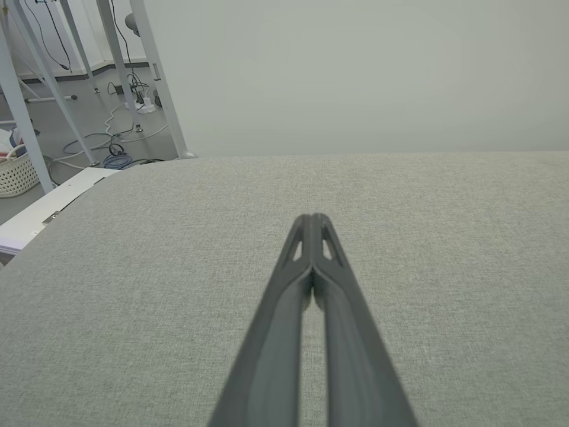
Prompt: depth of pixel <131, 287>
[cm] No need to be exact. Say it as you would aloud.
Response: twenty-seven centimetres

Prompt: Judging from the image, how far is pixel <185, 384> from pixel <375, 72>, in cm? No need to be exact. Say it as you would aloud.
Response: sixty centimetres

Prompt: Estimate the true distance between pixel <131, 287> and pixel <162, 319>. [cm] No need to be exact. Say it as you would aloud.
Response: five centimetres

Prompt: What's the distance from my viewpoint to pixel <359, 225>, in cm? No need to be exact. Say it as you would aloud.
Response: thirty centimetres

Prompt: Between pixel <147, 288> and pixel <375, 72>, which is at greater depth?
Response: pixel <375, 72>

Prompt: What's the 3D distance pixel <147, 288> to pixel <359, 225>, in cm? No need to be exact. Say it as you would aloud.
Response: twenty-one centimetres

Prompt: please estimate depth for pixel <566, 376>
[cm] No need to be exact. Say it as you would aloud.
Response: eighteen centimetres

